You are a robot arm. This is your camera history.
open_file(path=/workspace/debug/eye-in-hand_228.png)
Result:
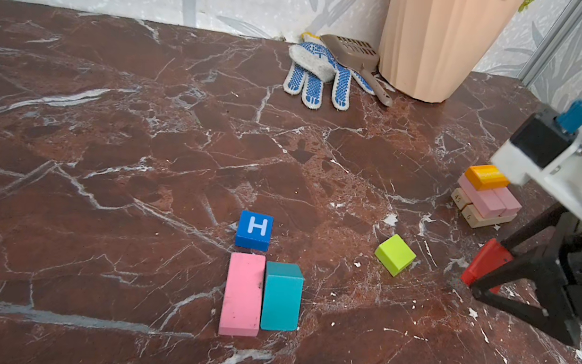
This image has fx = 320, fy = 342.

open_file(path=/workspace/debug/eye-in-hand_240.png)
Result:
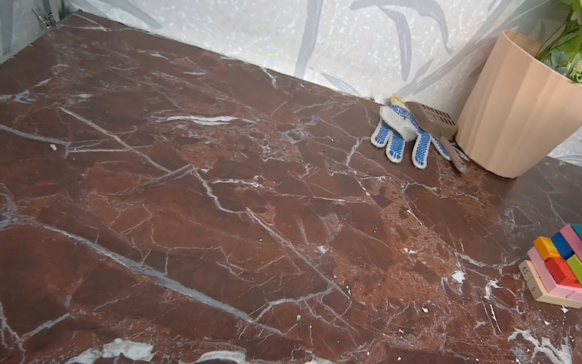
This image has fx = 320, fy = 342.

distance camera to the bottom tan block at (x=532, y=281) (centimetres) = 36.6
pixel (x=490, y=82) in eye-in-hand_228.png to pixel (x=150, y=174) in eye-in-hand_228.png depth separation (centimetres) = 35.3
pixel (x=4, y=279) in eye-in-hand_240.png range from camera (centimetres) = 25.6
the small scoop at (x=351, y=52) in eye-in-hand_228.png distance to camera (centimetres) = 55.7
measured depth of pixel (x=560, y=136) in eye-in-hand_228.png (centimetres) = 18.8
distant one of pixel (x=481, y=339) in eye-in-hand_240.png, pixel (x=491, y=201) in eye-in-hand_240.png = pixel (x=491, y=201) in eye-in-hand_240.png
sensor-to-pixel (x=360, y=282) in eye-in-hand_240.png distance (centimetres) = 31.8
